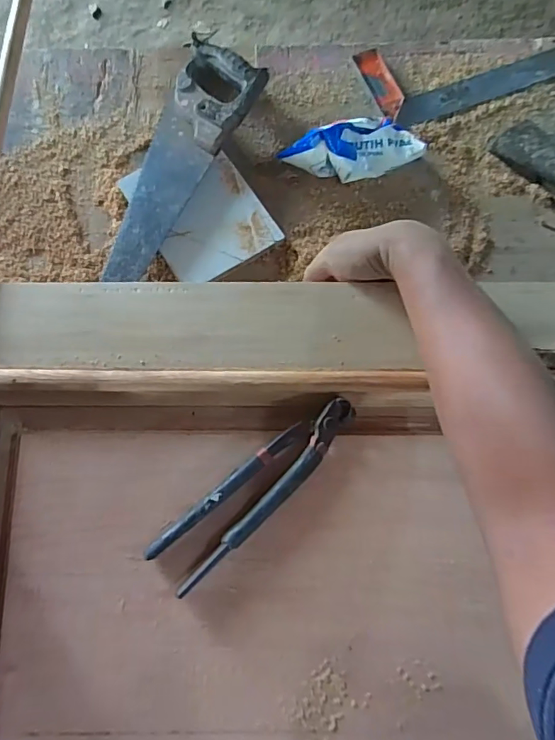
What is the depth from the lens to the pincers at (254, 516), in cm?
42.8
